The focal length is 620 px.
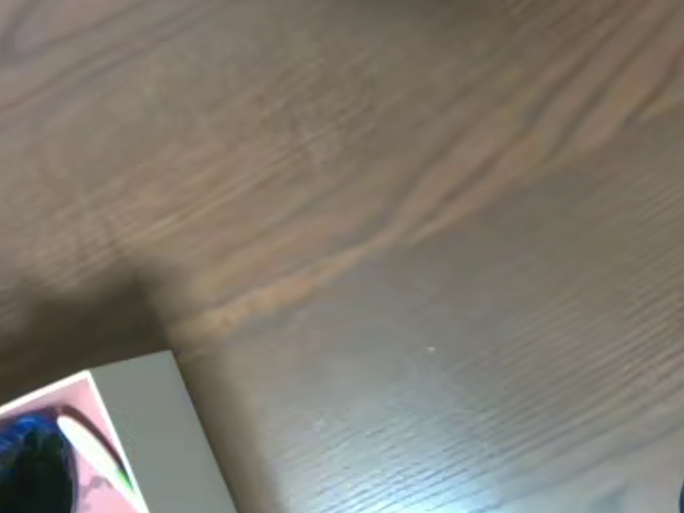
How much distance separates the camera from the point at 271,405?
0.387 m

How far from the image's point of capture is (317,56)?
39.2cm

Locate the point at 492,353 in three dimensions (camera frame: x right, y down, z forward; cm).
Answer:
(9.0, 5.8, 36.2)

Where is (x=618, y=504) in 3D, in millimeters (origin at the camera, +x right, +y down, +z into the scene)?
(159, 143, 345)

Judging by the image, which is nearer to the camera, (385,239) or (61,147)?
(385,239)

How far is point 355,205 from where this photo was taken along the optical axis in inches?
15.07

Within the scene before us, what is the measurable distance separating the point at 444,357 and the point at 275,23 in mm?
236

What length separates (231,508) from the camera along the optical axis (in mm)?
383

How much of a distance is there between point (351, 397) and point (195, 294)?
11.9 cm

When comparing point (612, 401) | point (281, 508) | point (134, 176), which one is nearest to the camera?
point (612, 401)

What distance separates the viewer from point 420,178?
0.376m

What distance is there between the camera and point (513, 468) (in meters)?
0.357

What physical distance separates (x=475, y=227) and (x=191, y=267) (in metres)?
0.181

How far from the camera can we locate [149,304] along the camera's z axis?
406 millimetres

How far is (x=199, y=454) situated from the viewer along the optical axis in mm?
377

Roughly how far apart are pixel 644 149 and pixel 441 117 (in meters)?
0.121

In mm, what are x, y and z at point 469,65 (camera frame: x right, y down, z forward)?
(78, -116, 373)

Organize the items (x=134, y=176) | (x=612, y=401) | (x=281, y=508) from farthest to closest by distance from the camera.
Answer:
(x=134, y=176), (x=281, y=508), (x=612, y=401)

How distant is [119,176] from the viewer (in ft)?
1.359

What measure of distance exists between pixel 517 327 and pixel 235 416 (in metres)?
0.183

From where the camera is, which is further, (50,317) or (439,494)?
(50,317)

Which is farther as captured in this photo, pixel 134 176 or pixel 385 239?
pixel 134 176

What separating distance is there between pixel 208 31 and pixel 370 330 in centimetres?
22.0
